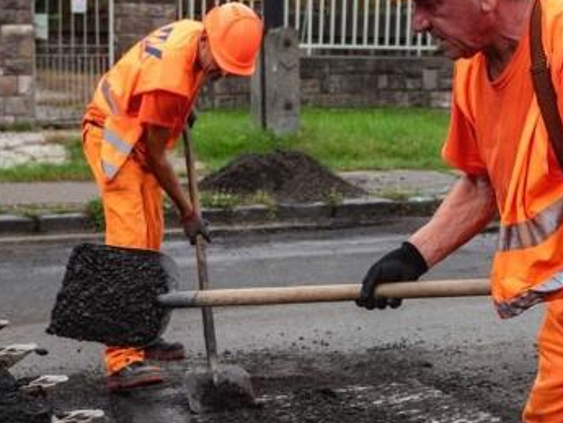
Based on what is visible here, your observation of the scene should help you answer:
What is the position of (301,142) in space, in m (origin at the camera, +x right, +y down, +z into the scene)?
(0.20, -0.75, 11.33)

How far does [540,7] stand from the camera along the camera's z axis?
250cm

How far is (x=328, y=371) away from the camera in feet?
16.1

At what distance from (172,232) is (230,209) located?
589mm

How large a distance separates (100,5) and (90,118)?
8828 mm

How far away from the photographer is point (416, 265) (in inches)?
123

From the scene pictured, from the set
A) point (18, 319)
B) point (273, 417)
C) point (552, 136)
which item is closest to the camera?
point (552, 136)

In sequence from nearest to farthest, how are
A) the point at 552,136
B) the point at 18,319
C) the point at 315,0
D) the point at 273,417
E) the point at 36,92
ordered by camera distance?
the point at 552,136
the point at 273,417
the point at 18,319
the point at 36,92
the point at 315,0

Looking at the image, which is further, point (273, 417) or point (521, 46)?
point (273, 417)

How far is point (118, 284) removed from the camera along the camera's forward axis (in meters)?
4.05

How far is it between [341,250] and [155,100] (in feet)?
11.1

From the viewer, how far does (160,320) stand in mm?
3947

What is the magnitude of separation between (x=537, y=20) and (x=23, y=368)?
3.08 metres

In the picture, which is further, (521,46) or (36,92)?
(36,92)

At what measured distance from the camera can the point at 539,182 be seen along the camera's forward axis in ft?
8.11

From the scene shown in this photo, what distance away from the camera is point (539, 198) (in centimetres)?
250

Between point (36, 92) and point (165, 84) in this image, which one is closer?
point (165, 84)

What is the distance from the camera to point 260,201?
28.5ft

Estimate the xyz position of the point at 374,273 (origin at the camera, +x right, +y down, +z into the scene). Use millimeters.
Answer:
(269, 183, 3083)

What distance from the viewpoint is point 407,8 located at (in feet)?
52.7

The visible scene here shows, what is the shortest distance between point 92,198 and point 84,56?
4929 mm

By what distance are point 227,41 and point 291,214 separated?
169 inches

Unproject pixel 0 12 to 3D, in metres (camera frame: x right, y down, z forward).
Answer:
(-3.37, -2.41, 11.92)
